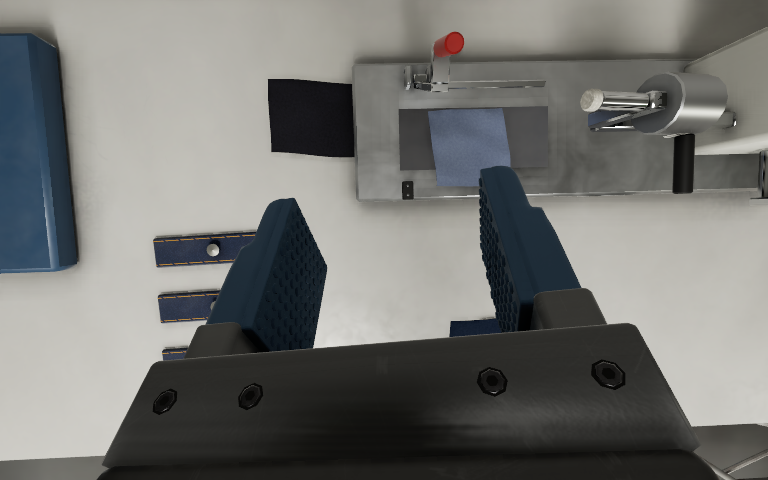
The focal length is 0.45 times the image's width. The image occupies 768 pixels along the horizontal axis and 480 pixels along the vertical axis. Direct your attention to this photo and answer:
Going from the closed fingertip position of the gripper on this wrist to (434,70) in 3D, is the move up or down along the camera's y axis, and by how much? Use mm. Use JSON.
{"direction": "up", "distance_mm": 145}

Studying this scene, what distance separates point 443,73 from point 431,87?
15 millimetres

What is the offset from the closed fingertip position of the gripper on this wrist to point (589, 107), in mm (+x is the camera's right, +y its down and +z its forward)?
(179, -112, 186)

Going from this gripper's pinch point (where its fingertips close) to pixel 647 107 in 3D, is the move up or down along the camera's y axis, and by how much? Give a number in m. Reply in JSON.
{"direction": "up", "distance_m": 0.115}

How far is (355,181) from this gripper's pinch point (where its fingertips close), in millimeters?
385

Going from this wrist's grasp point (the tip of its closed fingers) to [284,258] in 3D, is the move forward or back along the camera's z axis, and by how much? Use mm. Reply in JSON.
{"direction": "back", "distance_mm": 22}

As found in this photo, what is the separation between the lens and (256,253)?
10.4 cm

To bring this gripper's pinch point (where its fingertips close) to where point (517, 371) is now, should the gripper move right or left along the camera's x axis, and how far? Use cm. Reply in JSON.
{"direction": "right", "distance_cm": 1.9}

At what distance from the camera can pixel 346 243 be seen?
51.2cm

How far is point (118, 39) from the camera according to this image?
0.481 m

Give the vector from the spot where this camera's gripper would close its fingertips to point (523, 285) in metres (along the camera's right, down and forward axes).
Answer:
(0.027, 0.016, -0.052)

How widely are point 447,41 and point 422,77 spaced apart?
0.185m

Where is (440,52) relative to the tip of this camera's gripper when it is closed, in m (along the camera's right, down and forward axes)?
(0.042, -0.147, 0.159)

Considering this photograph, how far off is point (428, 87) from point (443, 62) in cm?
2.8

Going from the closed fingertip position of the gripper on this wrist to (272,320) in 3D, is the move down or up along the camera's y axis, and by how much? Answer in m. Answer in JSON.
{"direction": "down", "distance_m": 0.027}

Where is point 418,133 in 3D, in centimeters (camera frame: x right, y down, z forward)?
(4.6, -14.1, 47.4)

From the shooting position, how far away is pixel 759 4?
50.6 centimetres

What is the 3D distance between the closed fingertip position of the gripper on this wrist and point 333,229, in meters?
0.387

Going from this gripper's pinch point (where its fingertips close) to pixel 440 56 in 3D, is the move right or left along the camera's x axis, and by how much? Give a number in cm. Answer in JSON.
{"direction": "right", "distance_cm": 4.5}

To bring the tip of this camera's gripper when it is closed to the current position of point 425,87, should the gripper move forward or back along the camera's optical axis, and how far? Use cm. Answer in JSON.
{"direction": "forward", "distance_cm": 22.5}
